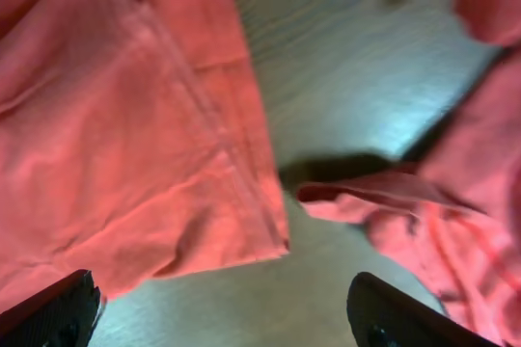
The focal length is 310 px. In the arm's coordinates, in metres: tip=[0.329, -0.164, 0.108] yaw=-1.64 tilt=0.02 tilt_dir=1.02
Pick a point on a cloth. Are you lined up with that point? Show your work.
Cloth: at (95, 165)
Spot straight below the gripper: (225, 153)
Gap right in the image ≈ -0.087 m
Gap up in the image ≈ -0.009 m
Image right, in the arm's axes = (cos(yaw), sin(yaw)) = (cos(-1.64), sin(-1.64)) = (-0.069, -0.998)
Image up, in the arm's axes = (-sin(yaw), cos(yaw)) = (0.998, -0.069)
Move = gap right · image right + gap up · image up = -0.087 · (-0.069, -0.998) + (-0.009) · (0.998, -0.069) = (-0.003, 0.087) m
Target = tip + move = (0.329, -0.164) + (-0.003, 0.087) = (0.326, -0.077) m
Length of the move = √((-0.003)² + 0.087²) = 0.087 m
Lined up (within 0.02 m)? 0.087 ≥ 0.02, so no
